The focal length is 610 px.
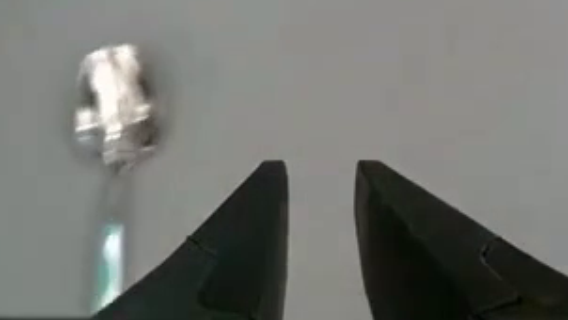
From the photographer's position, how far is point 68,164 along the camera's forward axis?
30.2cm

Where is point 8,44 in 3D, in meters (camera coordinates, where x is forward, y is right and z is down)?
(0.324, -0.150, -0.063)

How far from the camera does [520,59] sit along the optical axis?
274 millimetres

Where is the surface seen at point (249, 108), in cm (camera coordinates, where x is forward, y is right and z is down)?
(29.2, -1.7, -2.5)

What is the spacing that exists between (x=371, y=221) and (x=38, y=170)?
0.812 ft

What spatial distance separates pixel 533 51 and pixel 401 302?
0.222 meters

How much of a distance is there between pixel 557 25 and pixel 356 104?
9.8 centimetres

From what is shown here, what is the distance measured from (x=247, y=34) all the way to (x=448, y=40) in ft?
0.318

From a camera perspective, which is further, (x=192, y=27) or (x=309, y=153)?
(x=192, y=27)

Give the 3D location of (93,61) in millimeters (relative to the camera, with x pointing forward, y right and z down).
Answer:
(289, -92, -48)

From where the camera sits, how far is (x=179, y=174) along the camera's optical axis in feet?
0.954

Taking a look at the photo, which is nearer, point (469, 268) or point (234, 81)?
point (469, 268)

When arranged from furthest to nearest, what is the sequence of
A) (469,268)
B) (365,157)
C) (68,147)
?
(68,147), (365,157), (469,268)

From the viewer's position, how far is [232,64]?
0.298 m

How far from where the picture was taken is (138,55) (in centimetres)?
30.6

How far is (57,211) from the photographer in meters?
0.297

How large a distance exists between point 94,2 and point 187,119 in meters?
0.088

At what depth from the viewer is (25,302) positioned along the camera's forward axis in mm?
290

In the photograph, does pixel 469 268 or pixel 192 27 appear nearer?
pixel 469 268

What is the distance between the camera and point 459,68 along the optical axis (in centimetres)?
27.8

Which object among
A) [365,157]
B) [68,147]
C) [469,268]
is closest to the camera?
[469,268]

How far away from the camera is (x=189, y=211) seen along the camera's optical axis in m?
0.286

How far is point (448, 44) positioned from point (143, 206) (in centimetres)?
16.1
